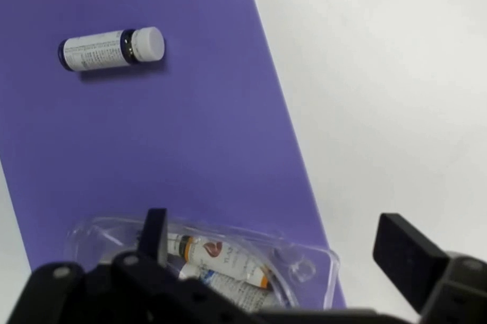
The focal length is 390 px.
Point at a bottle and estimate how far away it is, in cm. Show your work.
Position in the image: (117, 49)
Edge pixels: (108, 32), (114, 66)
Span in pixels = √((114 − 108)² + (66 − 32)²) = 35 px
Physical span ≈ 2.3 cm
Distance = focal length × physical span ÷ span in pixels = 390 × 2.3 ÷ 35 = 25.6 cm
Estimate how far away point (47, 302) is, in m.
0.10
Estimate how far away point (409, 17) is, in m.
0.22
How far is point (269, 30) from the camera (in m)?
0.25
